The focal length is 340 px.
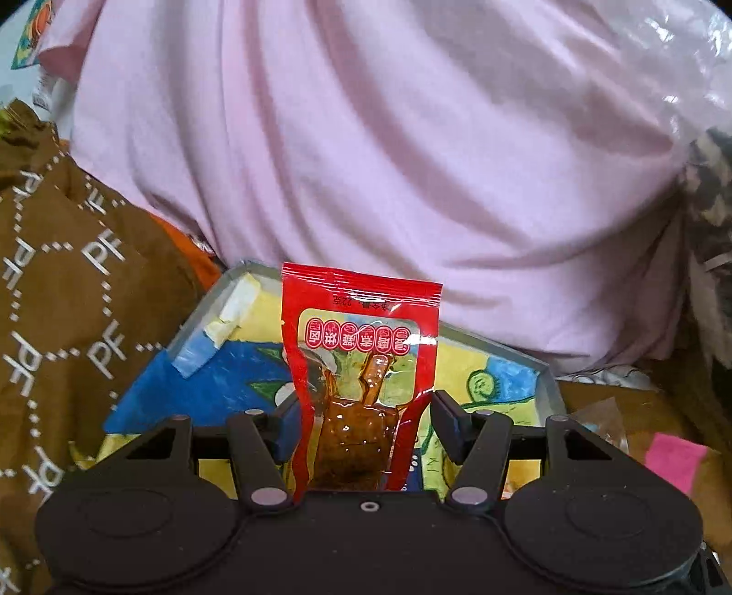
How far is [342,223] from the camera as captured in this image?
0.985 ft

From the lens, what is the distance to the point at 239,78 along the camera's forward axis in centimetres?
24.4

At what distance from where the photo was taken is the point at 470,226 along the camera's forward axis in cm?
31.7

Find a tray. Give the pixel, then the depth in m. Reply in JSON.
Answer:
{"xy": [547, 380], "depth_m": 0.336}

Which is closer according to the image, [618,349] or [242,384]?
[242,384]

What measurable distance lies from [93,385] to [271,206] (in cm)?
21.7

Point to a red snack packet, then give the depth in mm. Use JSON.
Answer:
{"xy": [364, 348], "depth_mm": 135}

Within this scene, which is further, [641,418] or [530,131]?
[530,131]

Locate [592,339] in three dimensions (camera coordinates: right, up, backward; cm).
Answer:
(27.5, -3.0, -35.9)

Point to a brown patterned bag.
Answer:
[60,298]

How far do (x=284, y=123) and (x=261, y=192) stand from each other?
0.224 feet

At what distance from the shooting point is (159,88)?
9.15 inches

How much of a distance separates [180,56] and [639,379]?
2.041 feet

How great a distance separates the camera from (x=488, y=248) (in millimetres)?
322

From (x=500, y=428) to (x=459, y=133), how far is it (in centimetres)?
28.9

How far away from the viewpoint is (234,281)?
306 millimetres

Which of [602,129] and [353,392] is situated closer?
[353,392]

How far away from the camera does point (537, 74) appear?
258mm

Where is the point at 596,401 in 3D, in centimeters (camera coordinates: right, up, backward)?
(24.6, -9.4, -30.5)

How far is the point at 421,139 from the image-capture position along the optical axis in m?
0.284
